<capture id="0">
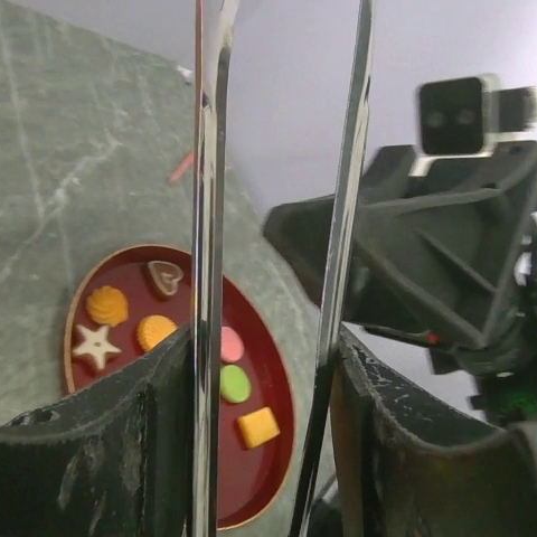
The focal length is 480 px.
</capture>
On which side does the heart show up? Left.
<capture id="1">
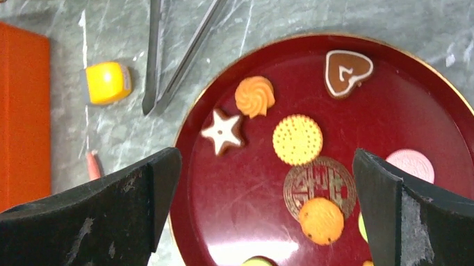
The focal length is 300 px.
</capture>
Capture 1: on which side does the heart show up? Right.
